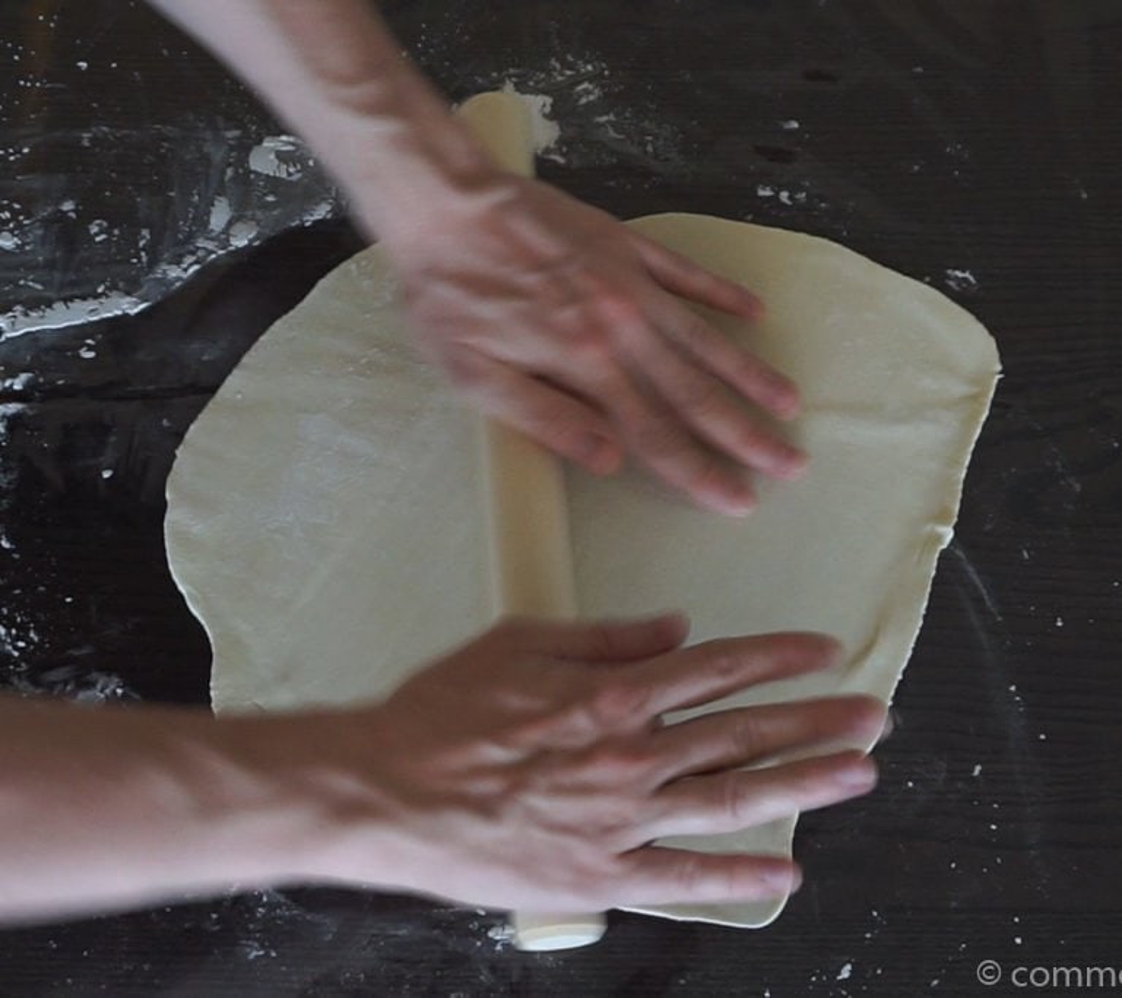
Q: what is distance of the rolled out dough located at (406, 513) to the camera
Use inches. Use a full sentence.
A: The rolled out dough located at (406, 513) sits 29.0 inches from the camera.
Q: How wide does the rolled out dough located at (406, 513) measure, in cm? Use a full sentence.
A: Edge to edge, the rolled out dough located at (406, 513) spans 29.0 centimeters.
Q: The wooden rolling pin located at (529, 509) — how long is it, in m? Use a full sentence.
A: The physical length of the wooden rolling pin located at (529, 509) comes to roughly 0.290 meters.
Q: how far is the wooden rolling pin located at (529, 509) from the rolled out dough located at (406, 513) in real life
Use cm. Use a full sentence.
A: The real-world distance between the rolled out dough located at (406, 513) and the wooden rolling pin located at (529, 509) is approximately 6.1 centimeters.
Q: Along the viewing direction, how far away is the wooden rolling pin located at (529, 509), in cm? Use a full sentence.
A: In camera coordinates, the wooden rolling pin located at (529, 509) has a depth of 69.4 centimeters.
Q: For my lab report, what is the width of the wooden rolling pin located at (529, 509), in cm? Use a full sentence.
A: A grasp on the wooden rolling pin located at (529, 509) requires a jaw opening of about 2.4 centimeters.
